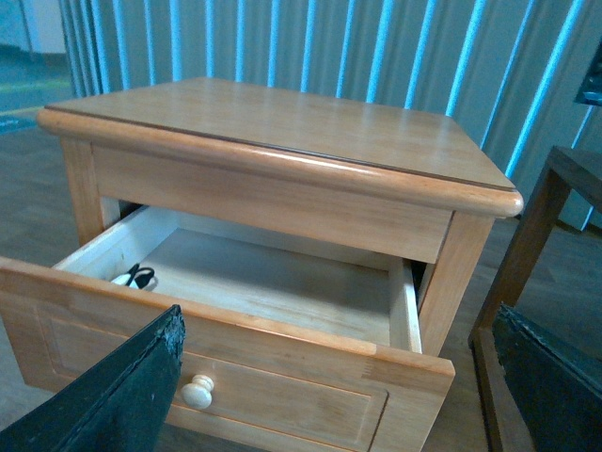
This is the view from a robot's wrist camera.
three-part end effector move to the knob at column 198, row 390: Left: 9 centimeters, down: 19 centimeters, forward: 12 centimeters.
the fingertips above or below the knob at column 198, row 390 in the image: Above.
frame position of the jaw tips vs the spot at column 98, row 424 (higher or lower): Higher.
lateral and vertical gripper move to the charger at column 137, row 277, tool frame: Left: 20 centimeters, down: 20 centimeters.
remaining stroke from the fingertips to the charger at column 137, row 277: 27 centimeters.
